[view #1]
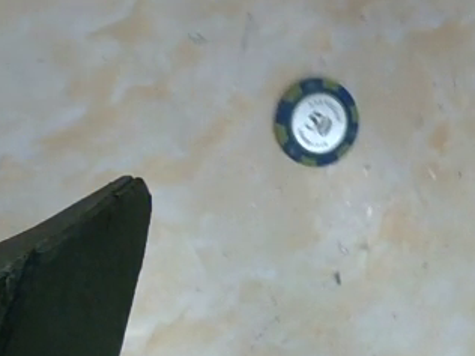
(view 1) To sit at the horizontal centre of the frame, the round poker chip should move left.
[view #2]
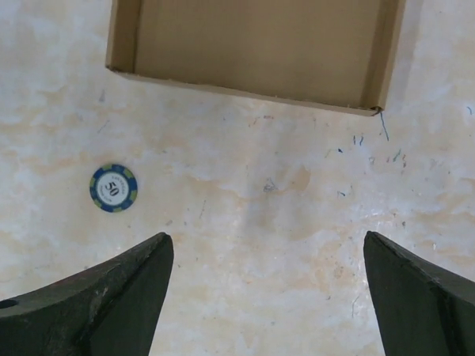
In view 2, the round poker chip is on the left.
